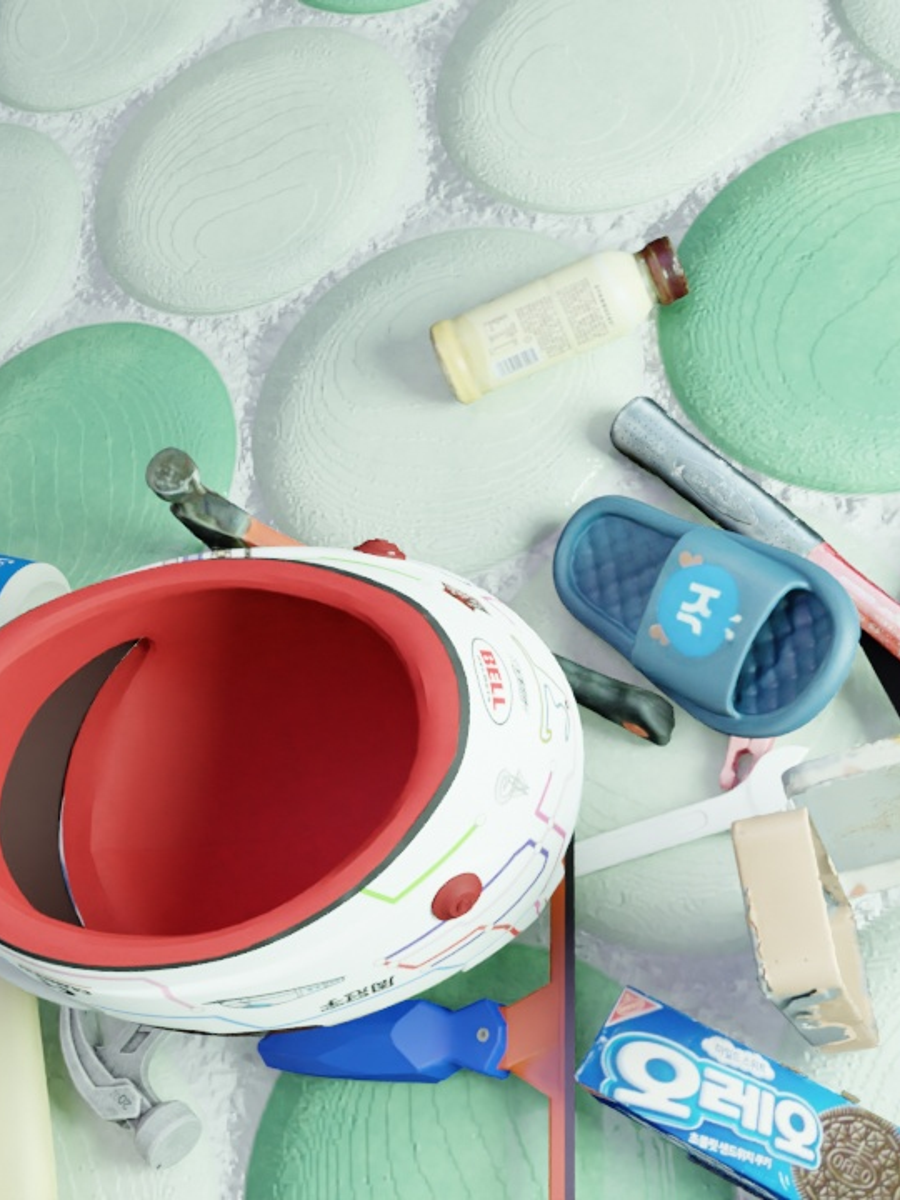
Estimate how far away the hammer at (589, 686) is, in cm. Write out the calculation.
Edge pixels: (144, 473), (670, 739)
Real size parallel to the image plane ≈ 34.6 cm
Size in the image = sqrt((670 - 144)^2 + (739 - 473)^2) = 589 px
Focal length ≈ 1530 px
Depth = focal length * real size / size in the image = 1530 * 34.6 / 589 = 89.9 cm
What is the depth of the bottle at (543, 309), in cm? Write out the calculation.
Edge pixels: (441, 370), (681, 266)
Real size parallel to the image plane ≈ 16.6 cm
Size in the image = sqrt((681 - 441)^2 + (370 - 266)^2) = 262 px
Depth = focal length * real size / size in the image = 1530 * 16.6 / 262 = 96.9 cm
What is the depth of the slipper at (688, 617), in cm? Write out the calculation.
Edge pixels: (557, 543), (842, 686)
Real size parallel to the image plane ≈ 17.4 cm
Size in the image = sqrt((842 - 557)^2 + (686 - 543)^2) = 319 px
Depth = focal length * real size / size in the image = 1530 * 17.4 / 319 = 83.5 cm
